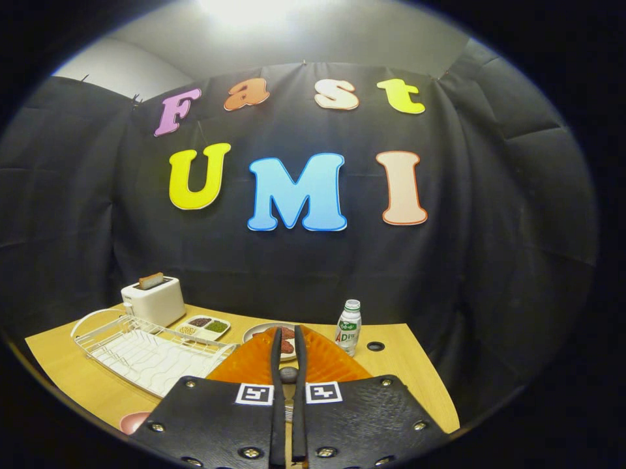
### how far away is point (405, 269) from the camera in this shot
Reply in plain English.
About 26.9 in.

### depth from camera for point (411, 101)
Reply in plain English.
Close to 26.4 in.

### From this vantage point, how far off is point (370, 338)? Reply in plain English.
Around 23.2 in.

### What's the range from the camera to point (173, 154)? Reply in plain English.
Roughly 30.0 in.

